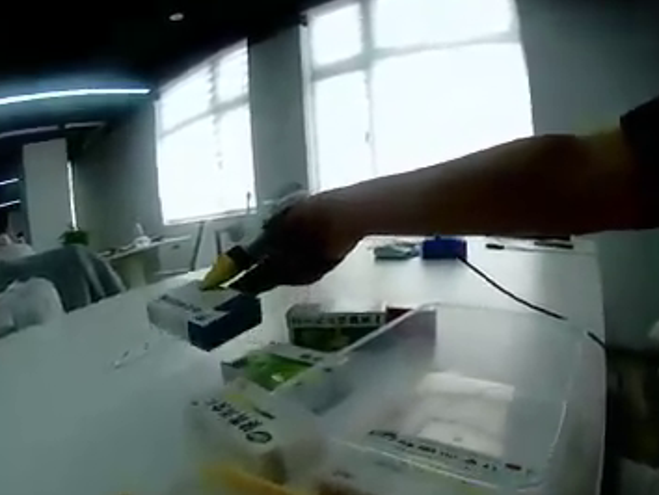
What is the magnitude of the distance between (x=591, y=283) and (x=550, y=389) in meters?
0.544

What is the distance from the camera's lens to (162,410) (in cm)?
35.2

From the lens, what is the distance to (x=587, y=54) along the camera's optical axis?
5.871ft

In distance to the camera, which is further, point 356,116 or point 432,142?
point 356,116

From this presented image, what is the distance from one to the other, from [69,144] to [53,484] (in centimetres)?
674.0

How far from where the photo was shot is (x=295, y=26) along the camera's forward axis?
3.091 meters

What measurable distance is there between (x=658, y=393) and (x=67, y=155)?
23.499ft

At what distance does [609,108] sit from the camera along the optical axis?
176.5 cm

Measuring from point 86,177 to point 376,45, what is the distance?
5288mm

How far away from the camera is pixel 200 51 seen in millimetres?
3854

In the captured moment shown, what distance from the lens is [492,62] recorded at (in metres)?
2.232

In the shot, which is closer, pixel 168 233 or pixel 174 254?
pixel 174 254

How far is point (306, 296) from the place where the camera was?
30.38 inches

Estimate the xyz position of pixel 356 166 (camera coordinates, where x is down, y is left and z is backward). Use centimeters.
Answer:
(-62.5, -19.6, -297.1)

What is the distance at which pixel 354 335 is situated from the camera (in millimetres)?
463

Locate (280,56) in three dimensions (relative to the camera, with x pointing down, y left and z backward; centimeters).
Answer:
(-173.3, 45.6, -321.7)

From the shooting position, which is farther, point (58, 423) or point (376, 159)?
point (376, 159)

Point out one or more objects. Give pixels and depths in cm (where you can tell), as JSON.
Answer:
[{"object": "white box", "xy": [237, 423], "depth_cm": 26.8}, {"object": "green-and-white box", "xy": [278, 369], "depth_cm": 36.4}, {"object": "clear plastic storage bin", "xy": [470, 410]}, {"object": "dark green box", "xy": [336, 322], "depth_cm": 46.7}, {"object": "blue-and-white box", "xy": [203, 313], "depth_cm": 40.4}]
